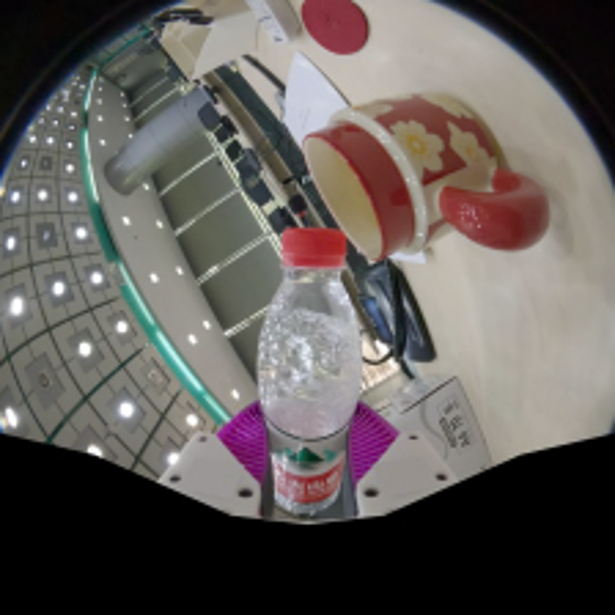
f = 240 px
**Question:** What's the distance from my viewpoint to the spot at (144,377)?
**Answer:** 2.2 m.

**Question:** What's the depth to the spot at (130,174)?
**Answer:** 2.8 m.

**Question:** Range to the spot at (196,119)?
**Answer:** 2.7 m.

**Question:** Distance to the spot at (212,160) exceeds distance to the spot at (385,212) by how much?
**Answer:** 4.7 m.

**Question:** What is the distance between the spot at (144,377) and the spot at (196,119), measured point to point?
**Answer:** 4.0 m.

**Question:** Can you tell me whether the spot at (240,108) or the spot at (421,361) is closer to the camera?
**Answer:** The spot at (421,361).

